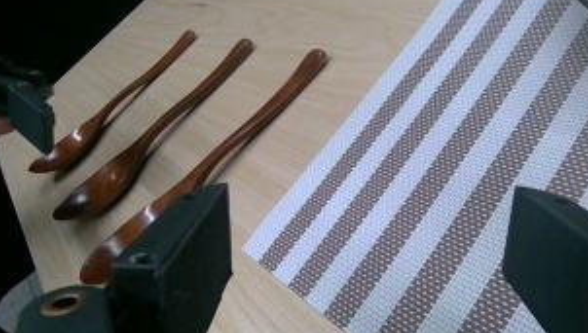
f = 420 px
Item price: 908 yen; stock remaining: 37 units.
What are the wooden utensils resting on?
The wooden utensils are resting on a light wooden table.

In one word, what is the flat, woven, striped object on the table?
Placemat

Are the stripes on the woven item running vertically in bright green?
No, they are brown and white.

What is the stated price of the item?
908 yen

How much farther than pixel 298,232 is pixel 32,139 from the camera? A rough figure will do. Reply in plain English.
Estimated 0.05 meters.

